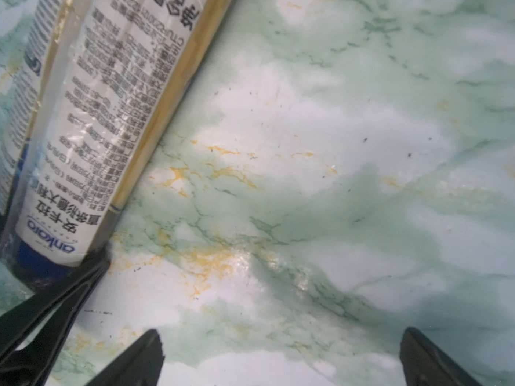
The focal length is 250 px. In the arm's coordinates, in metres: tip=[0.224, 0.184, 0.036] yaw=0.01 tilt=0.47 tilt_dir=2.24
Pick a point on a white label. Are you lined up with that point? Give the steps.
White label: pixel (139, 23)
Where the gripper would land: (291, 305)
Gap right in the picture ≈ -0.056 m
Gap up in the picture ≈ 0.118 m
Picture right, in the arm's axes = (cos(yaw), sin(yaw)) = (cos(0.01), sin(0.01)) = (1.000, 0.010)
Picture up, in the arm's axes = (-sin(yaw), cos(yaw)) = (-0.010, 1.000)
Move = gap right * picture right + gap up * picture up = -0.056 * (1.000, 0.010) + 0.118 * (-0.010, 1.000) = (-0.057, 0.117) m
Goal = tip + move = (0.224, 0.184) + (-0.057, 0.117) = (0.167, 0.301) m
Length of the move = sqrt((-0.057)^2 + 0.117^2) = 0.130 m
Lined up (within 0.02 m)? 0.130 >= 0.02, so no
